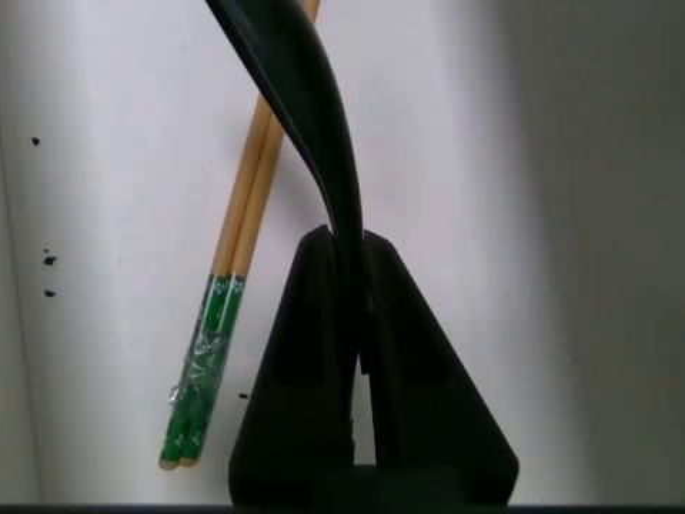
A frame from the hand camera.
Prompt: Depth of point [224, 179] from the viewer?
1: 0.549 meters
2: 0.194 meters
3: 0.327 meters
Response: 2

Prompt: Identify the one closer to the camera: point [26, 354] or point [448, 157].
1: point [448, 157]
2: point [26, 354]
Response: 2

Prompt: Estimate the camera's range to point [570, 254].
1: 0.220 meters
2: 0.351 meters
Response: 1

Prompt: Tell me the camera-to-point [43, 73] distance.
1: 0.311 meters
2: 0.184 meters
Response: 2

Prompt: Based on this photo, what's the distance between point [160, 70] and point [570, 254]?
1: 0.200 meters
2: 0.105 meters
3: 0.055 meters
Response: 1

